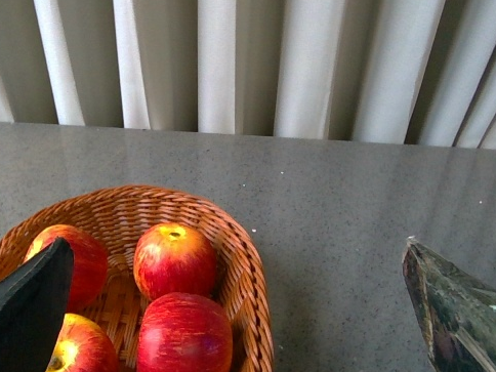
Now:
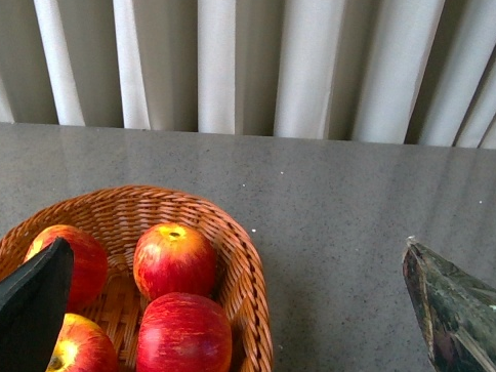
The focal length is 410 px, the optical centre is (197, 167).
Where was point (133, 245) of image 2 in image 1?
[133, 245]
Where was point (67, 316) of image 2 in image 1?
[67, 316]
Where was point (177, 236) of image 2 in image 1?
[178, 236]
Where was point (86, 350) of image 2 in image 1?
[86, 351]
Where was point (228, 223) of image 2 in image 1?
[228, 223]
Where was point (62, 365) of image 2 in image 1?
[62, 365]
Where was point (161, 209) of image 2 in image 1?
[161, 209]
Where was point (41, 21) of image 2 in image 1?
[41, 20]
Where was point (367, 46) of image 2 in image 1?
[367, 46]
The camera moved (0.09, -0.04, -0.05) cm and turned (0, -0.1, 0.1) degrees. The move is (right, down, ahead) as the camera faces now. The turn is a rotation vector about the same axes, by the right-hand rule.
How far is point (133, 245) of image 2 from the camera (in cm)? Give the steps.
Match in image 1: (133, 245)
Lens distortion: small
With the camera's turn undone = (133, 245) rotated by (0, 0.1, -0.1) degrees = (134, 245)
Disparity in x = 134 - 133 = 1 px, too small to triangulate
Estimated depth ≈ 43.4 cm
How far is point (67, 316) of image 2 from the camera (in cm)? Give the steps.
Match in image 1: (67, 316)
Lens distortion: small
With the camera's turn undone = (67, 316) rotated by (0, 0.1, -0.1) degrees = (68, 316)
Disparity in x = 68 - 67 = 1 px, too small to triangulate
Estimated depth ≈ 28.0 cm
